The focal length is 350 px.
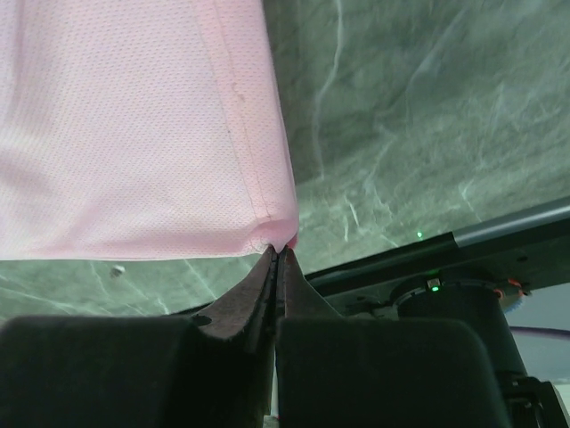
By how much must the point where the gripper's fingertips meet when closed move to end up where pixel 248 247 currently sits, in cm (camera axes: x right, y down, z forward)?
(-1.7, -0.1, 2.5)

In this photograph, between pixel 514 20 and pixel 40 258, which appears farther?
pixel 40 258

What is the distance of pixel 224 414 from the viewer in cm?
5.3

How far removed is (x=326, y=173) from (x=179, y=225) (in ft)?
0.242

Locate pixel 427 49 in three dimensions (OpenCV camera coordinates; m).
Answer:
(0.044, -0.053, 0.112)

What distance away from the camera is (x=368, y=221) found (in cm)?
18.8

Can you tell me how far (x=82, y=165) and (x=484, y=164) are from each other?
173mm

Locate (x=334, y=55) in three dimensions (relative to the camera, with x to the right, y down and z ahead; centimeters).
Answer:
(1.4, -5.1, 11.4)

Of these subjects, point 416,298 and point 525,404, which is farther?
point 416,298

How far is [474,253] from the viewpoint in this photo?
206 mm

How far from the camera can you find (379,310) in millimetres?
266

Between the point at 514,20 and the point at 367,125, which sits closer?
the point at 514,20

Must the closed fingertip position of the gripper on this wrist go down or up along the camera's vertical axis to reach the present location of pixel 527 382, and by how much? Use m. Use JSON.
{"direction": "down", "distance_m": 0.065}

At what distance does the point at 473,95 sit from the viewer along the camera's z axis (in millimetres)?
127

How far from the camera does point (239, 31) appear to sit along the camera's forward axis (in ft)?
0.351

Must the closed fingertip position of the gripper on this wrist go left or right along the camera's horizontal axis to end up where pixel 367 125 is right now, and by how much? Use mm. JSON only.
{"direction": "right", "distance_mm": 35}

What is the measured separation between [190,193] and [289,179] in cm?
4.4

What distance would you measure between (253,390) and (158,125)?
0.104 m

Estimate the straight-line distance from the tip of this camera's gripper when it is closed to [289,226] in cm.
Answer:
1.7

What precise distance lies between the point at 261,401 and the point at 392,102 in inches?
4.21

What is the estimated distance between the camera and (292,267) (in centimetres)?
11.7

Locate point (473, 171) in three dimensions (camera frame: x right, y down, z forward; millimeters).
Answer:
(83, -19, 159)

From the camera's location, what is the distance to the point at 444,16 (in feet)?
0.342

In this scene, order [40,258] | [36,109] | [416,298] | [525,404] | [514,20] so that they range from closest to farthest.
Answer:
1. [514,20]
2. [36,109]
3. [525,404]
4. [40,258]
5. [416,298]

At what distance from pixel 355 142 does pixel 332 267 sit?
4.24 inches

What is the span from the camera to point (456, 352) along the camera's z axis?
3.2cm

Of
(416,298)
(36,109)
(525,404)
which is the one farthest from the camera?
(416,298)
